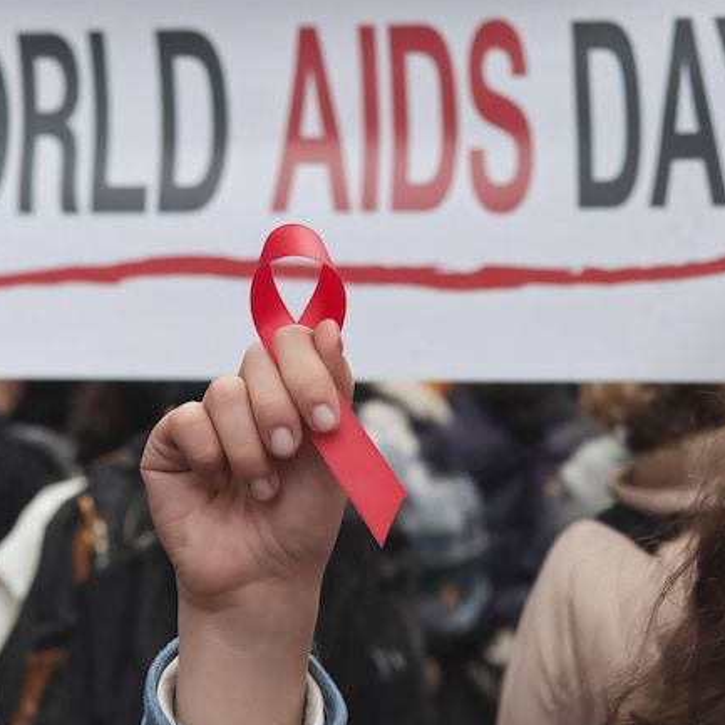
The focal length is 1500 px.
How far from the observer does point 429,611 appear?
3673 mm

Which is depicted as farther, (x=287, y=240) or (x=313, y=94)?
(x=313, y=94)

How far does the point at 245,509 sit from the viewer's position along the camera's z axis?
110 centimetres

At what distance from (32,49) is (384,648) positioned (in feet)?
4.02

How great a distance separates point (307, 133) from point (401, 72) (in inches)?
6.2

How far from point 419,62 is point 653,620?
3.44 feet

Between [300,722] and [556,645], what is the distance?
951 mm

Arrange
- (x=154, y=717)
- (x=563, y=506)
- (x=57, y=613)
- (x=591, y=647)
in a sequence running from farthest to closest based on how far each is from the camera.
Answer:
(x=563, y=506), (x=57, y=613), (x=591, y=647), (x=154, y=717)

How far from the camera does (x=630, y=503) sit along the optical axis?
6.94ft

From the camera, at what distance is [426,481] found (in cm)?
375

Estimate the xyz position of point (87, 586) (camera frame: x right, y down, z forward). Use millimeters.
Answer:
(-470, 384, 2549)

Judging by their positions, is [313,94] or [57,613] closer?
[313,94]

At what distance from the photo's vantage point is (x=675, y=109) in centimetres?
207

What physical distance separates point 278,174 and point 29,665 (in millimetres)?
1020

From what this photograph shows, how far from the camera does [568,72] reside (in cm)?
209

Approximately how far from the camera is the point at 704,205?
2052 mm

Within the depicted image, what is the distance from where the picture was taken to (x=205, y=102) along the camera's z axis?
7.16ft

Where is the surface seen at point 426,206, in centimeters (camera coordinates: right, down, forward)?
(9, -22, 212)

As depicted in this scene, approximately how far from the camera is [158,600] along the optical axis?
97.2 inches

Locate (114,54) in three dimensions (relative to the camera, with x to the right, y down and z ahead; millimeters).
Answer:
(-365, -454, 2201)

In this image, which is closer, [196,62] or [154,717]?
[154,717]

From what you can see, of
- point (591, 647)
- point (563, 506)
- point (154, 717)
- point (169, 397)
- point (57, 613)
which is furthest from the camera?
point (563, 506)

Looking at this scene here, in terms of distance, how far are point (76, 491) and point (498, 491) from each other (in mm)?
1443
